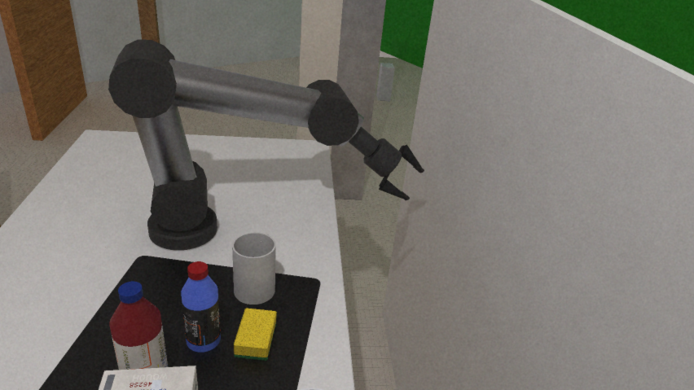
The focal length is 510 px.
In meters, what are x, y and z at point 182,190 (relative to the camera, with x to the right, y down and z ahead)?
(-0.324, -0.010, 1.008)

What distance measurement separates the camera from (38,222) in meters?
1.110

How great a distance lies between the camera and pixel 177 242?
3.458ft

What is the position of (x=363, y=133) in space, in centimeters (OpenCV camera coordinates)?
(3.7, -13.7, 114.2)

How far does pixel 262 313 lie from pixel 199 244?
0.270 m

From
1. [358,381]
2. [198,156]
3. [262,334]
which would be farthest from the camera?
[358,381]

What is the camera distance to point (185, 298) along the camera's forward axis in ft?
2.609

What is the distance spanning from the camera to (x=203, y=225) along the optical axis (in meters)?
1.092

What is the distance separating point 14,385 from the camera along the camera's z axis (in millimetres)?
766

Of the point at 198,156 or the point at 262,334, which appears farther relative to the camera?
the point at 198,156

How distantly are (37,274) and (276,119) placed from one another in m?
0.545

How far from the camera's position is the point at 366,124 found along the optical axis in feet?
8.199

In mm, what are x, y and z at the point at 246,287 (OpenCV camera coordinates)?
(-184, 168, 931)

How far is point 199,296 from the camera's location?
0.791m

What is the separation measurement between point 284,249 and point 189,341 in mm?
315

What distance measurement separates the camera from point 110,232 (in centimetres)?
110.2

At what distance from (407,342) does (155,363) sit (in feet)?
3.205

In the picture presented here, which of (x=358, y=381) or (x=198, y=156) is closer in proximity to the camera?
(x=198, y=156)

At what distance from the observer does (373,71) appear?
92.90 inches

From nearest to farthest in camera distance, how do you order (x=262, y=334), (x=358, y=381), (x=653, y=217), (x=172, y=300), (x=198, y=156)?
(x=653, y=217)
(x=262, y=334)
(x=172, y=300)
(x=198, y=156)
(x=358, y=381)

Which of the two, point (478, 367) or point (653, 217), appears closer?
point (653, 217)

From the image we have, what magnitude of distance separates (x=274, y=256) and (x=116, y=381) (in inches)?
14.89

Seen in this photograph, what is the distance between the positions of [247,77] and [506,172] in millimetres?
527
